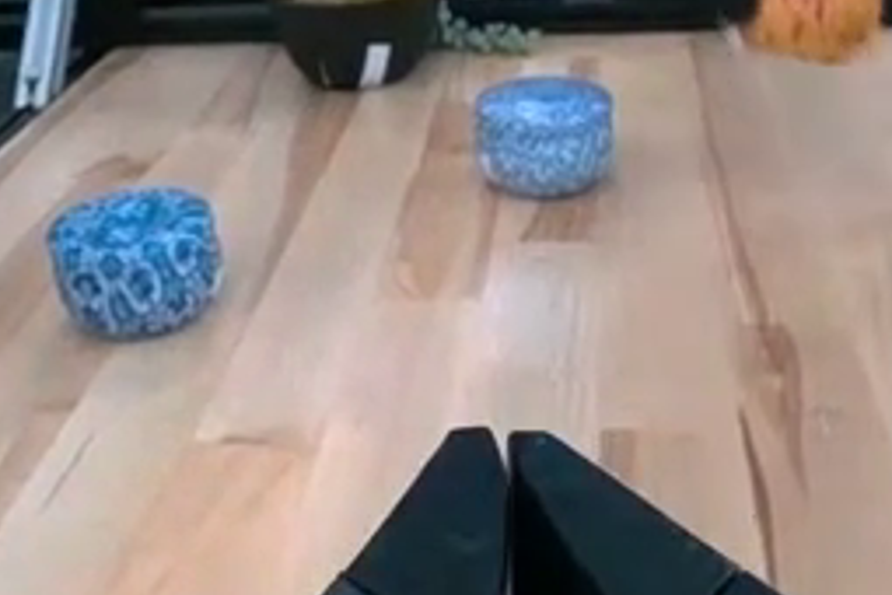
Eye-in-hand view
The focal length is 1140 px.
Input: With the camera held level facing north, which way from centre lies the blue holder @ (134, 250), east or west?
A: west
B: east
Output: A
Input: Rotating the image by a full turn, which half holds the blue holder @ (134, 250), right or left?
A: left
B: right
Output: A
